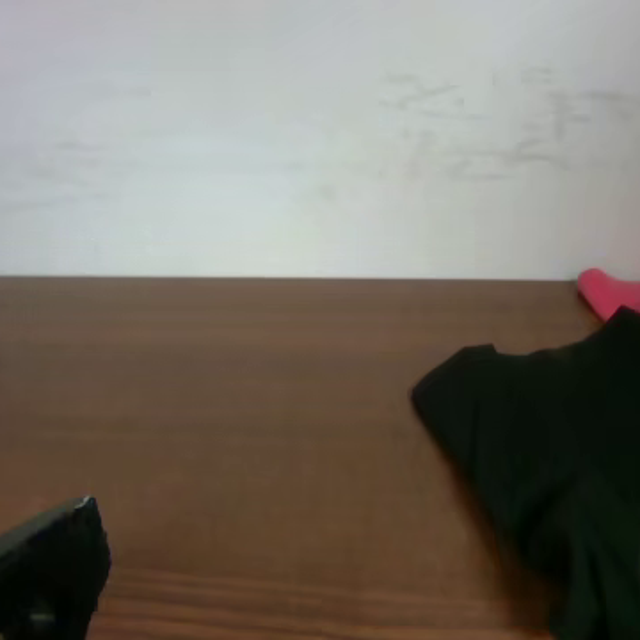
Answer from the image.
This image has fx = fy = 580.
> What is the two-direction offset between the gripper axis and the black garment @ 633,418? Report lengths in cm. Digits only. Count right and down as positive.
17.7, 15.6
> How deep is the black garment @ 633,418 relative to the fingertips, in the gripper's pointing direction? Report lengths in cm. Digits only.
26.1
